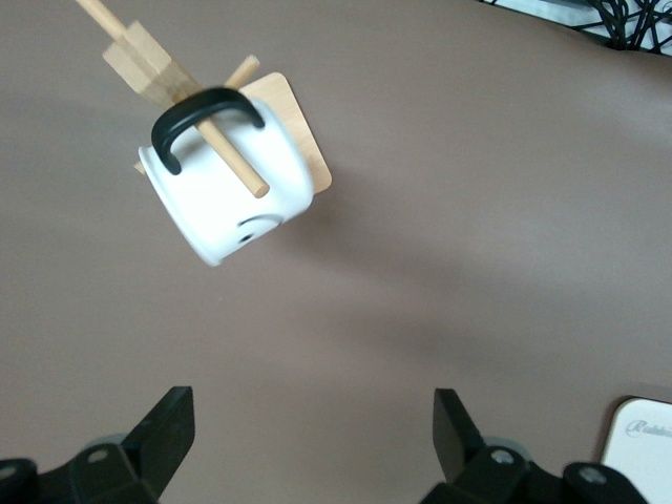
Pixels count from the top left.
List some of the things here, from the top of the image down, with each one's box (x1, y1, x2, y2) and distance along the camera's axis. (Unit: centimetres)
wooden mug rack: [77, 0, 332, 198], 20.1 cm
white mug: [139, 88, 313, 266], 25.4 cm

